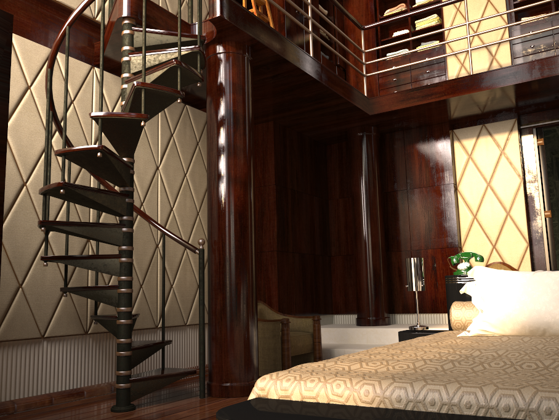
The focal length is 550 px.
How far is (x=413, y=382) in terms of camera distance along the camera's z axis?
1.18 metres

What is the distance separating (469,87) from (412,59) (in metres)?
1.31

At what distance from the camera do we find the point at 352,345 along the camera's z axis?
4.74 metres

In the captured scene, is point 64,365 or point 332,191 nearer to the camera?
point 64,365

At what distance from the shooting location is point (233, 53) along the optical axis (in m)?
3.53

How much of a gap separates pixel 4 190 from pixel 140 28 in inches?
69.7

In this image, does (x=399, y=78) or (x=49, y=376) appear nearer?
(x=49, y=376)

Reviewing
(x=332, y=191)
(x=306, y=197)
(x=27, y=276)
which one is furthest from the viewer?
(x=332, y=191)

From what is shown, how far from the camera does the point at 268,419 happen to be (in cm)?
110

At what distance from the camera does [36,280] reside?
3183mm

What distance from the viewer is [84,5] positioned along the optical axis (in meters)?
2.84

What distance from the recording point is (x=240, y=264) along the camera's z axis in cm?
332

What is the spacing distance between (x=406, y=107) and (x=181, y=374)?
3.03 meters

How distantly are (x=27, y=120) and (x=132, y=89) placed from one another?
0.83 m

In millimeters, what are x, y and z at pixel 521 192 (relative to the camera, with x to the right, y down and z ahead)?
(2208, -163, 4932)

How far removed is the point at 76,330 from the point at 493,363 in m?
2.72

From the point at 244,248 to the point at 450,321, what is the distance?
1277mm

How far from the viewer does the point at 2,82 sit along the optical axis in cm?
183

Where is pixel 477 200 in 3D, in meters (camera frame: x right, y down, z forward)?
(1.87, -0.09, 5.13)

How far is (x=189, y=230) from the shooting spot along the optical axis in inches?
171

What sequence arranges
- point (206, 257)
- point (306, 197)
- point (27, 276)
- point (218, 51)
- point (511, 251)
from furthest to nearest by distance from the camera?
point (306, 197)
point (511, 251)
point (206, 257)
point (218, 51)
point (27, 276)

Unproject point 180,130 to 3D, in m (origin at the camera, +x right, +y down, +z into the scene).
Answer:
(-0.79, -0.63, 4.38)

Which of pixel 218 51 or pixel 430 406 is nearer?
pixel 430 406
